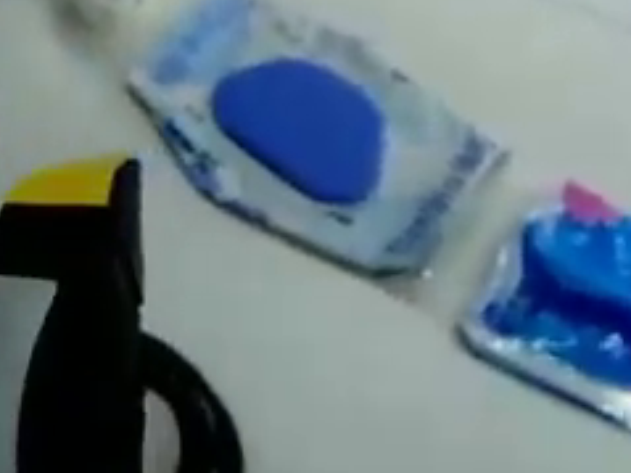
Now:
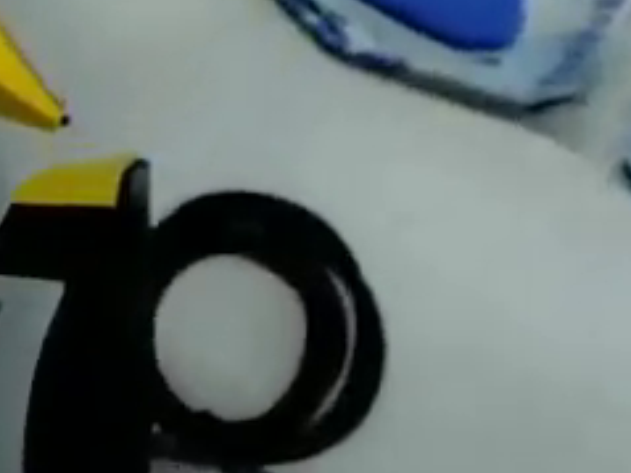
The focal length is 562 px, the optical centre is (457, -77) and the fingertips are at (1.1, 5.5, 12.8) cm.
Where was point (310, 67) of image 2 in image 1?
[186, 205]
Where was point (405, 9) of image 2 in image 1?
[271, 155]
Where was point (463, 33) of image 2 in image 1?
[321, 187]
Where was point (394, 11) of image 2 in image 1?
[262, 156]
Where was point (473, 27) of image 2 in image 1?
[331, 182]
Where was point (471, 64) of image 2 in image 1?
[327, 220]
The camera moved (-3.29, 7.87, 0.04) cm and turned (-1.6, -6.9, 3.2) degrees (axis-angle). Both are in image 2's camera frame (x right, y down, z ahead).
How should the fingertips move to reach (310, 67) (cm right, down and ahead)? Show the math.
Same point in image 1: (186, 205)
Lens distortion: too large to triangulate
Depth: about 26.1 cm
Right of the camera: about -7.2 cm
Down from the camera: about 7.0 cm
From the fingertips = (right, down, depth) - fingertips = (-7.2, 7.0, 26.1) - (1.1, 5.5, 12.8) = (-8.3, 1.5, 13.3) cm
If I closed now, would that point be between the fingertips? no
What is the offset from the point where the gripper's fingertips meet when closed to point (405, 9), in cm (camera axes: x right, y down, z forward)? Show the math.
Same point in image 1: (271, 155)
Lens distortion: too large to triangulate
Depth: about 28.1 cm
Right of the camera = (x - centre x) * depth / focal length = (405 - 457) * 28.1 / 562 = -2.6 cm
Down from the camera = (y - centre y) * depth / focal length = (9 - (-77)) * 28.1 / 562 = 4.3 cm
From the fingertips = (right, down, depth) - fingertips = (-2.6, 4.3, 28.1) - (1.1, 5.5, 12.8) = (-3.7, -1.2, 15.3) cm
If I closed now, would that point be between the fingertips? no
